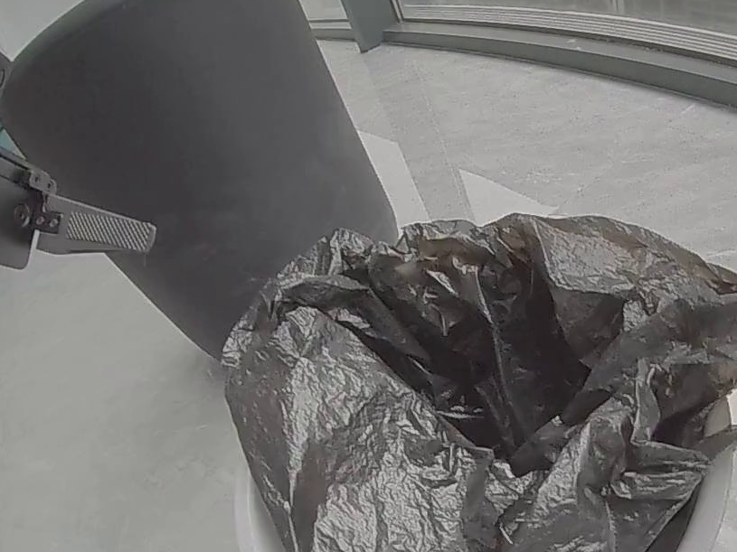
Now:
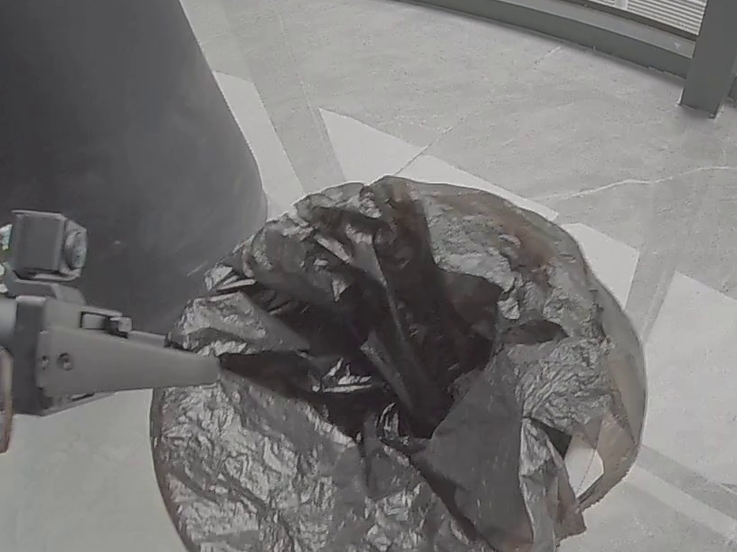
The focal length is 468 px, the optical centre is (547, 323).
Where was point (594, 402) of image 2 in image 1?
moved
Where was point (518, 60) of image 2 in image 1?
[652, 120]
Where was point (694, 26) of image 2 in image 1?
out of view
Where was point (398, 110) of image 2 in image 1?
[533, 169]
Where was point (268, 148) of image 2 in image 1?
[406, 202]
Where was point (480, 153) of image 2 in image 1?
[615, 212]
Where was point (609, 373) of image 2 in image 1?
moved
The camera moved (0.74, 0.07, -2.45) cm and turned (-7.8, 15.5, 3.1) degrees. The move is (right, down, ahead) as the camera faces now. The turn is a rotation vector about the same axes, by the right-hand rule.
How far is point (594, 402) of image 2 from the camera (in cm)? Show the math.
Same point in image 1: it moved, so can't triangulate
Estimated depth ≈ 18.1 cm
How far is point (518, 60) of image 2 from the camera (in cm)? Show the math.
Same point in image 1: (652, 120)
Lens distortion: too large to triangulate
Estimated depth ≈ 76.5 cm
